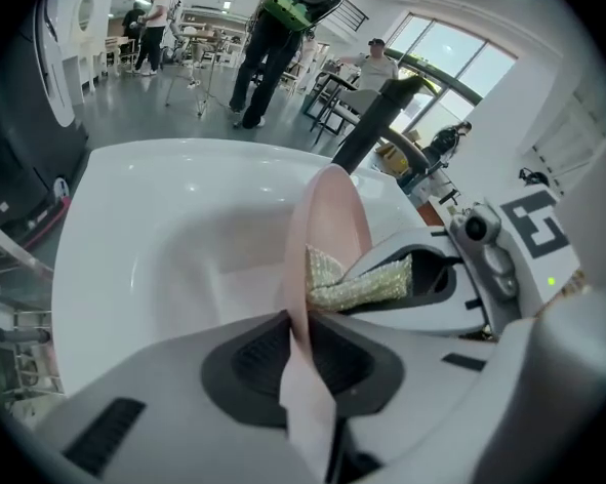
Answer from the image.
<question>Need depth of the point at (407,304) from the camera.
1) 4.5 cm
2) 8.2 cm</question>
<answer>2) 8.2 cm</answer>
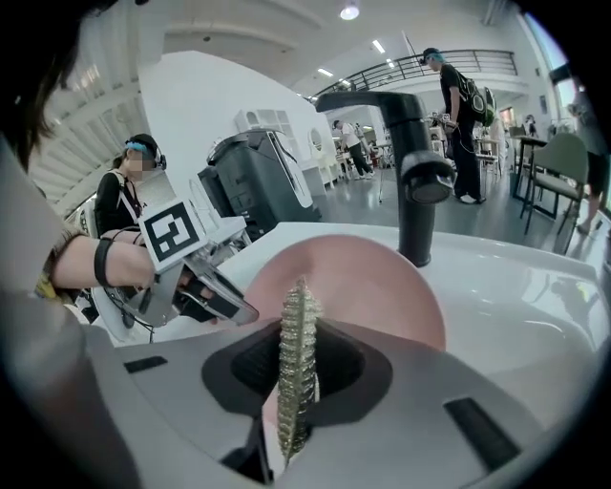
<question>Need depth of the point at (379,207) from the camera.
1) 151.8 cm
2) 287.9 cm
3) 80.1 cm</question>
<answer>1) 151.8 cm</answer>
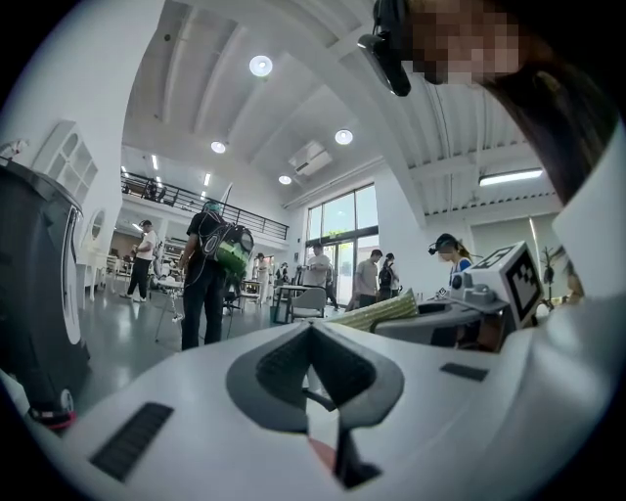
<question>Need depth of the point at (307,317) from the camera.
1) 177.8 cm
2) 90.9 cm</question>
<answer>1) 177.8 cm</answer>
